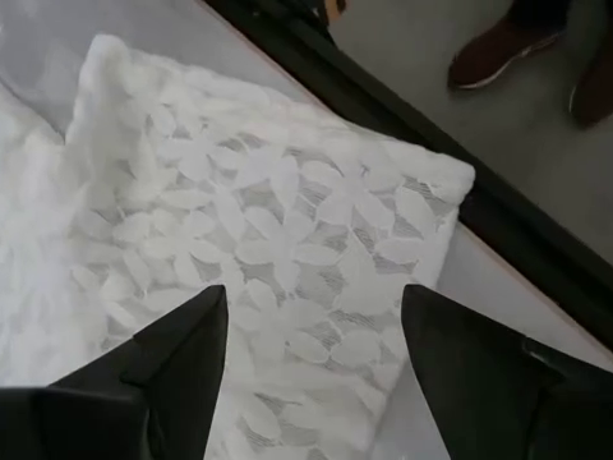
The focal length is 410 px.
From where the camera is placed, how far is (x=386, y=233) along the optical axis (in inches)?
6.39

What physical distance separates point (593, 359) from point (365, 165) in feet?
0.339

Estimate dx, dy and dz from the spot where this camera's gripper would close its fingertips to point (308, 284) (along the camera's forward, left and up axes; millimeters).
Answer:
(55, 1, -1)

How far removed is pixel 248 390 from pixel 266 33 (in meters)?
0.154

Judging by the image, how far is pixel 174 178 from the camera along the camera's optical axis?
184 mm

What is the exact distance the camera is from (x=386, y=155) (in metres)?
0.164

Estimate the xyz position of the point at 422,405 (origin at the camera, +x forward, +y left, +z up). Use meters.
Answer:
(0.149, -0.041, -0.062)

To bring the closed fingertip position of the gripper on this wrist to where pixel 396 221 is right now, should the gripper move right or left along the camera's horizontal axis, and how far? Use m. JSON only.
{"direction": "right", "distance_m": 0.032}

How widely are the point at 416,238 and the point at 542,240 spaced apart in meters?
0.045

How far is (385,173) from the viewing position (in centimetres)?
16.5

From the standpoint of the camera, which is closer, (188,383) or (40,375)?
(188,383)

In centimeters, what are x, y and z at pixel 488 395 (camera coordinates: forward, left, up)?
(7.2, -3.1, -2.8)

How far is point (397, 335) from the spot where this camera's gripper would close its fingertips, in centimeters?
5.8

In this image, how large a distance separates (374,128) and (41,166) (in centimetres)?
15.8

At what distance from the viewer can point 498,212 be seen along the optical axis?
161 millimetres

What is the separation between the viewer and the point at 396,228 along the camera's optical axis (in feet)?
0.530

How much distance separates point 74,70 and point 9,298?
0.119 metres

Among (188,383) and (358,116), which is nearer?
(188,383)

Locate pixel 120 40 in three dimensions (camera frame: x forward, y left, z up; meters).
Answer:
(0.193, 0.090, 0.092)

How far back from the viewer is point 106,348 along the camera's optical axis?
174 mm

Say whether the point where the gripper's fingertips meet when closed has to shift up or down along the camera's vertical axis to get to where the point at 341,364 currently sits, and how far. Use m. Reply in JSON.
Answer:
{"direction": "down", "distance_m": 0.030}

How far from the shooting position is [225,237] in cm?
17.5

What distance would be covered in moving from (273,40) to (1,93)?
0.152m

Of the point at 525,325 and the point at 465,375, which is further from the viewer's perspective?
the point at 525,325

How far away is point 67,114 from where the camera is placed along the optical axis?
0.201 metres
